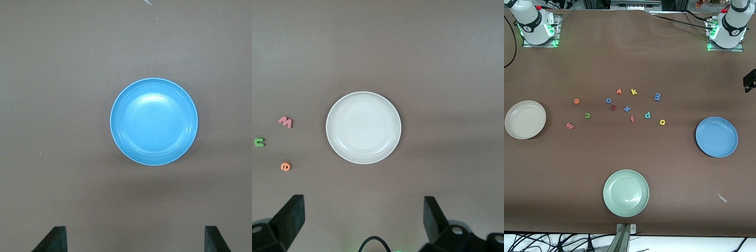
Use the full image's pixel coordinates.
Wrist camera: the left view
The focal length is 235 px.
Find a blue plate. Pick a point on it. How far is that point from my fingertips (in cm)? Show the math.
Where the fingertips would meet: pixel (136, 231), depth ≈ 16.4 cm
Blue plate: pixel (153, 121), depth ≈ 54.5 cm
Forward = object depth - fingertip depth = 54.5 - 16.4 = 38.1 cm
Right of the fingertips ≈ 1.6 cm
Down from the fingertips ≈ -11.3 cm
Straight-line distance = √(forward² + right² + down²) = √(38.1² + 1.6² + (-11.3)²) = 39.8 cm
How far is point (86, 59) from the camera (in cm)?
52.9
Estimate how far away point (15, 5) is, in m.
0.512
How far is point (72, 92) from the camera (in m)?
0.542
